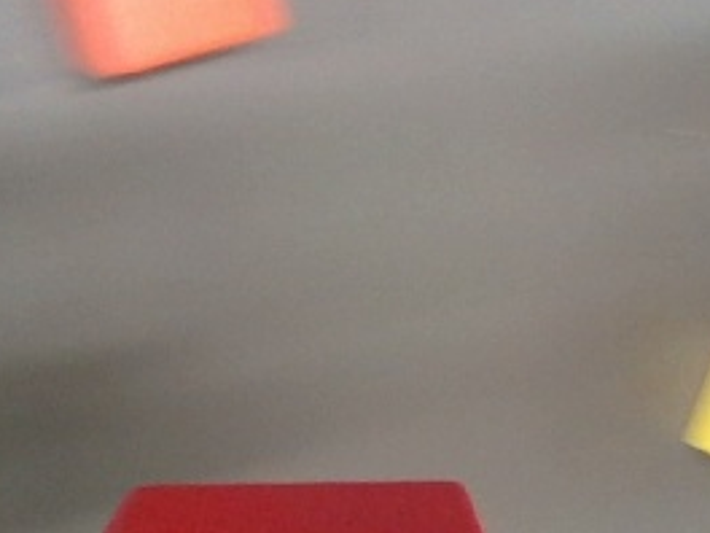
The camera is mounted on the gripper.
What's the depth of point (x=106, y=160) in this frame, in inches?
13.2 in
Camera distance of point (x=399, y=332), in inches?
15.6 in
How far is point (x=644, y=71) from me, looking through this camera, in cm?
41.8 cm
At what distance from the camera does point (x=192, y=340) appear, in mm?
361 mm
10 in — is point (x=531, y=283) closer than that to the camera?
No
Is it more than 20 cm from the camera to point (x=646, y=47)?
Yes
